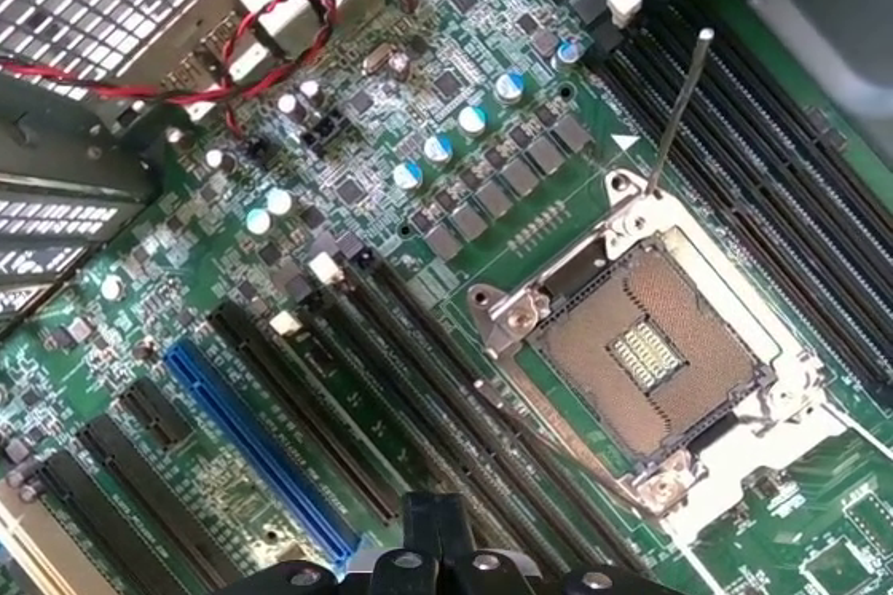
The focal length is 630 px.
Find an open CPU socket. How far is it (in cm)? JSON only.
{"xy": [653, 348], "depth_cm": 19.9}
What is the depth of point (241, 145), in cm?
18.8
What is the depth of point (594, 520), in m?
0.201
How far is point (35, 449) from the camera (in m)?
0.222
